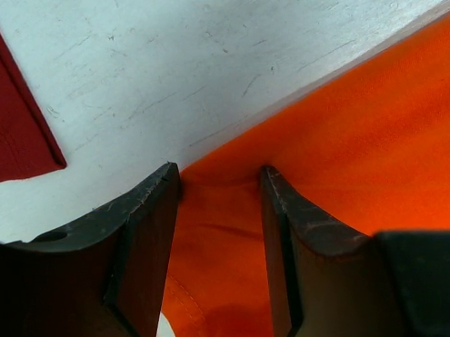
what's the side-to-side gap from the fingers to the orange cloth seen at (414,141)
Measure in centimetres.
=> right 7.4
